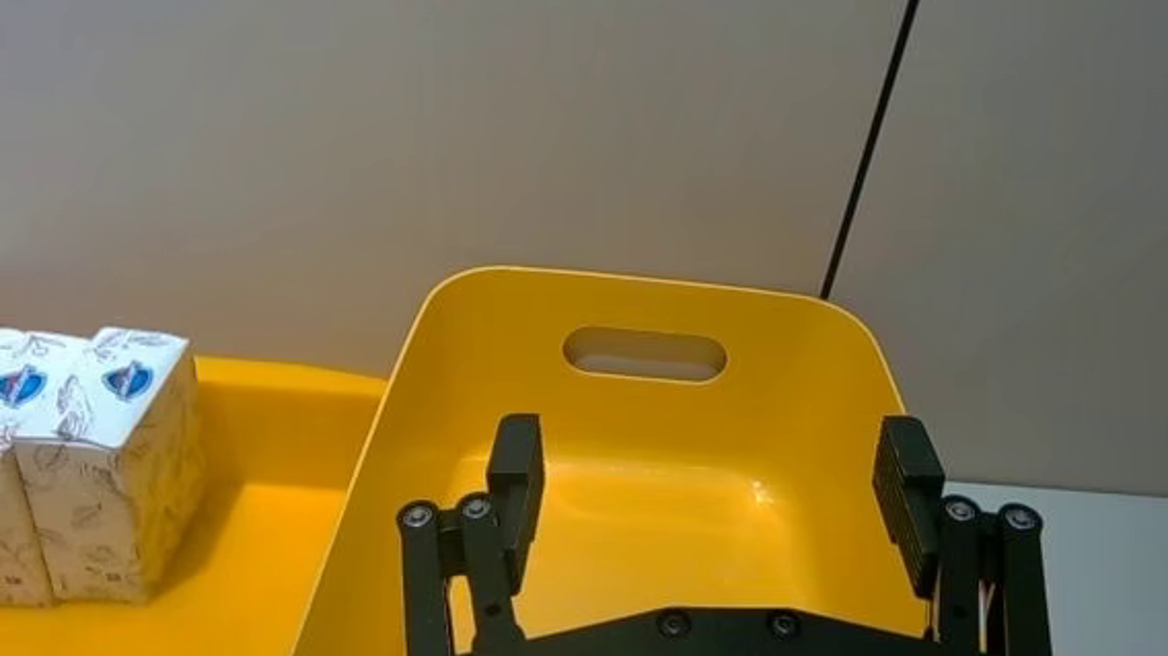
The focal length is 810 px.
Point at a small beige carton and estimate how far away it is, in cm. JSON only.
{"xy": [112, 463], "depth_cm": 28.5}
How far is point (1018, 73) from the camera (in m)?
0.32
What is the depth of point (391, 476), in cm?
31.0
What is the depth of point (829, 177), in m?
0.35
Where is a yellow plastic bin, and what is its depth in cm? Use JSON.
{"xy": [720, 490], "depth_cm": 43.2}
